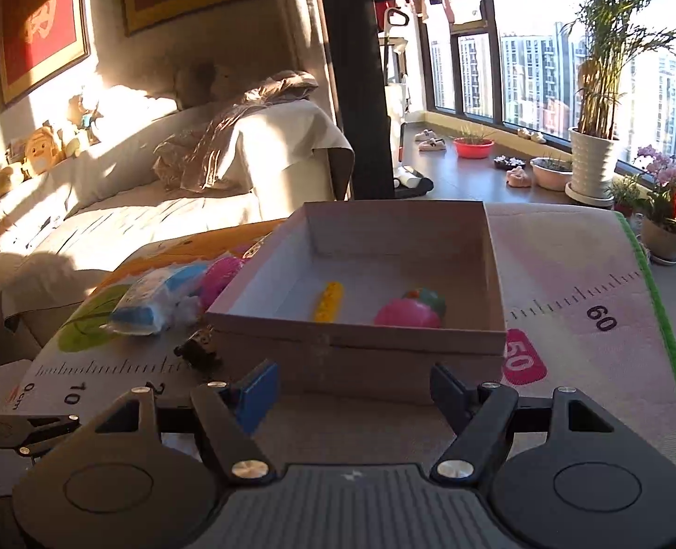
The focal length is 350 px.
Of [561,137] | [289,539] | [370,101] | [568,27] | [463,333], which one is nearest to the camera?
[289,539]

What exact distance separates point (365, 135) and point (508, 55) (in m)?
2.06

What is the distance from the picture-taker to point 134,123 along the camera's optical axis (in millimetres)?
1279

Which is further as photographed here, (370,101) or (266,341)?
(370,101)

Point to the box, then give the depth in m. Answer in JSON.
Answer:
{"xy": [358, 343], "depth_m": 0.201}

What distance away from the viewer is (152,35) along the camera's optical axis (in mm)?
1228

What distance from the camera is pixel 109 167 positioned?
131.2 cm

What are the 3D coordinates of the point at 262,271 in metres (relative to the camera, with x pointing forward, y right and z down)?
(0.294, -0.065, -0.003)

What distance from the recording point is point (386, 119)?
4.824 ft

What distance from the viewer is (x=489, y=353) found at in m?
0.18

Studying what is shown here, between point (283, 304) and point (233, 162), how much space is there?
0.72 metres

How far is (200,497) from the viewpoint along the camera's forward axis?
4.6 centimetres

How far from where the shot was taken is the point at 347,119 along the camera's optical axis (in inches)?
52.77

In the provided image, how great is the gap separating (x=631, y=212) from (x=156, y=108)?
2376 mm

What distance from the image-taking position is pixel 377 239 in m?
0.38

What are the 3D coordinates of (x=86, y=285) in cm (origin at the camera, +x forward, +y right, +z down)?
(95.0, -85.0, 2.8)

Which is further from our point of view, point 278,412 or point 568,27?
point 568,27

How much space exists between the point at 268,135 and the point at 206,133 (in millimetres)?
289

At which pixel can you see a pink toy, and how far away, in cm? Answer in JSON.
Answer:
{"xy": [409, 313], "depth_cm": 24.9}
